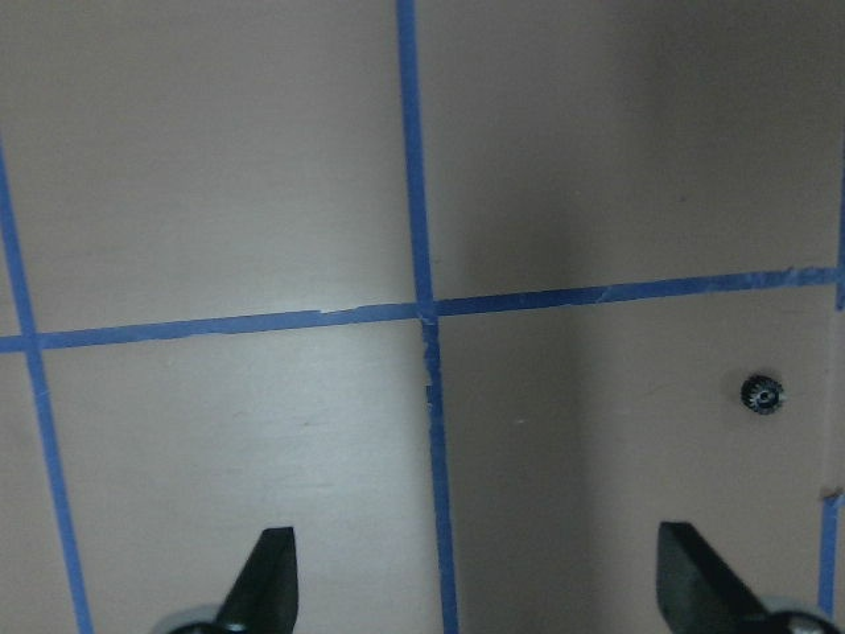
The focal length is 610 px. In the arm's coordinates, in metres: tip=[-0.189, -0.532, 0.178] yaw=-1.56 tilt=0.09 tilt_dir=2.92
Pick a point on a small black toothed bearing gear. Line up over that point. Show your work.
Small black toothed bearing gear: pixel (763, 396)
Spot straight below the gripper: (454, 359)
Error right in the image ≈ 0.174 m
Error up in the image ≈ -0.023 m
Image right, in the arm's axes = (cos(yaw), sin(yaw)) = (cos(-1.56), sin(-1.56)) = (0.011, -1.000)
Image up, in the arm's axes = (-sin(yaw), cos(yaw)) = (1.000, 0.011)
Move = error right * image right + error up * image up = 0.174 * (0.011, -1.000) + (-0.023) * (1.000, 0.011) = (-0.021, -0.174) m
Target = tip + move = (-0.189, -0.532) + (-0.021, -0.174) = (-0.210, -0.706) m
Distance to move = sqrt((-0.021)^2 + (-0.174)^2) = 0.175 m
Already lined up (within 0.02 m)? 0.175 >= 0.02, so no
